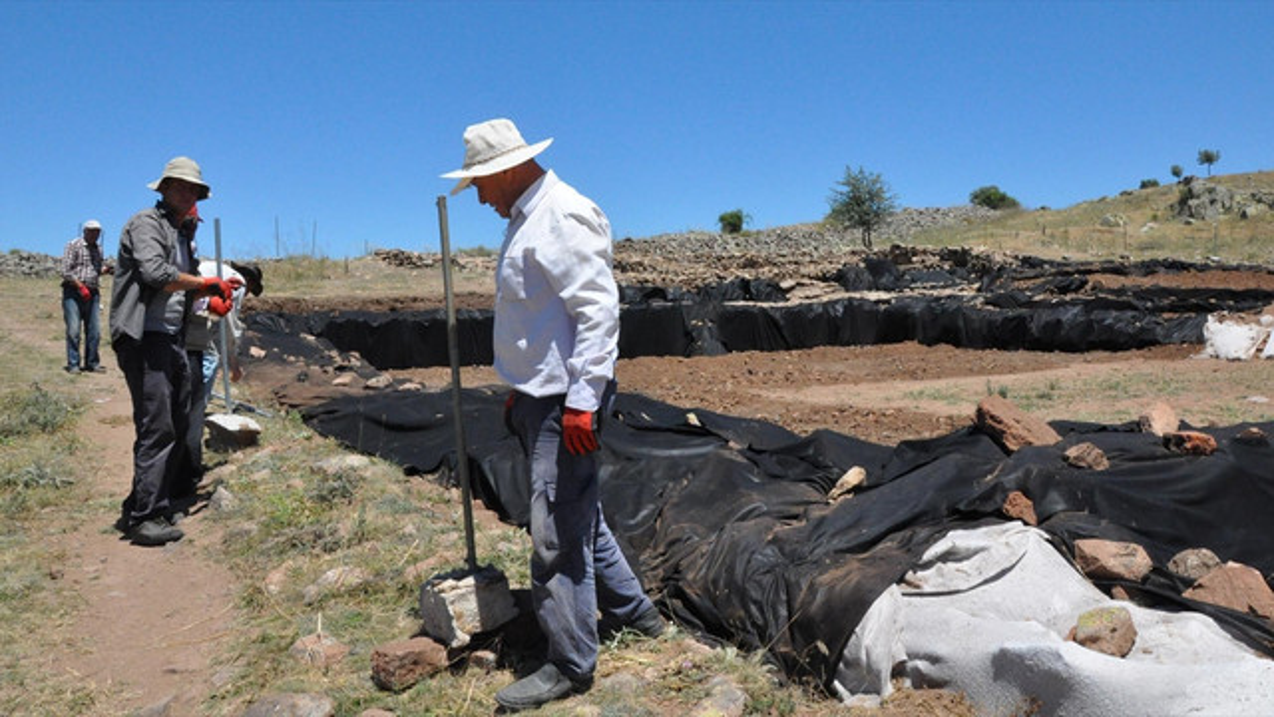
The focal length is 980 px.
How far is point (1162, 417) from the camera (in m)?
5.211
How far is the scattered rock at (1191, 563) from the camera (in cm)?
341.0
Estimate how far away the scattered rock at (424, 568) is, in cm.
412.1
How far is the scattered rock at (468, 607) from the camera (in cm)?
328.5
